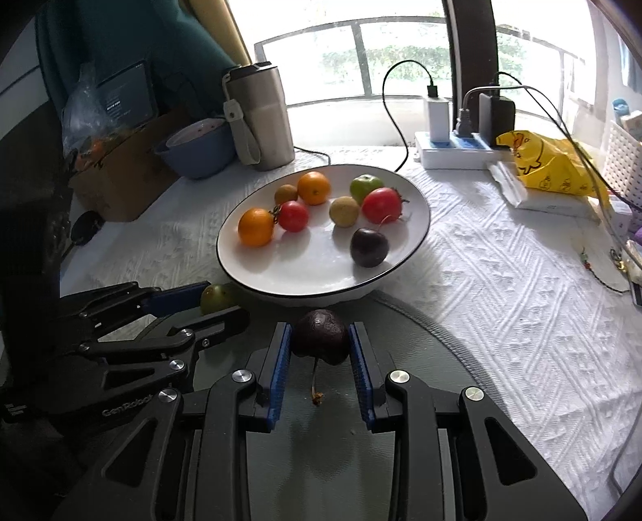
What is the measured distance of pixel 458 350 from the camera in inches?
4.93

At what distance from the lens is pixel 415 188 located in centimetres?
19.8

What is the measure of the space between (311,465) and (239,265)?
5.93 inches

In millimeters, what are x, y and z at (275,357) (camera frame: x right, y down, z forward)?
(-17, 37, 90)

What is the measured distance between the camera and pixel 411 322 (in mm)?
148

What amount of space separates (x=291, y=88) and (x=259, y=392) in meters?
2.062

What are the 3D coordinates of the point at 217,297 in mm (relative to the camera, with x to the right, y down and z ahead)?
(-72, 25, 161)

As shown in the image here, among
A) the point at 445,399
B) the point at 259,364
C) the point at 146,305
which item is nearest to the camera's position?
the point at 445,399

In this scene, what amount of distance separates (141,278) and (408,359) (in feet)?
0.933

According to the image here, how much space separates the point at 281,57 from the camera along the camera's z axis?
4.588ft

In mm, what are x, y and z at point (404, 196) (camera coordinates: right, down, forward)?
(73, -57, 207)

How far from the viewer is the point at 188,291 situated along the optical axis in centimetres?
16.8

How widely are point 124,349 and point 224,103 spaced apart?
30.8cm

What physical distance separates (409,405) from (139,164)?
48.4cm

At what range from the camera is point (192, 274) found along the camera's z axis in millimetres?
226

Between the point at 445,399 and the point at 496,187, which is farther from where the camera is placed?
the point at 496,187

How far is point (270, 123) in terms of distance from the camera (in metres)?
0.300

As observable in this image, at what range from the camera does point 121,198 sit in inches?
12.32

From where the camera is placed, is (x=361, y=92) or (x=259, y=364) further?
(x=361, y=92)

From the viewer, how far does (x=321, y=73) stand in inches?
57.13

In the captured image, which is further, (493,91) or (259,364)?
(493,91)

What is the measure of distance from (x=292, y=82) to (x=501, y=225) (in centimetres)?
194.7

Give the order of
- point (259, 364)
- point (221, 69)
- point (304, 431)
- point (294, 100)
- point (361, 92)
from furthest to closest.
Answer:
point (294, 100) → point (361, 92) → point (221, 69) → point (304, 431) → point (259, 364)
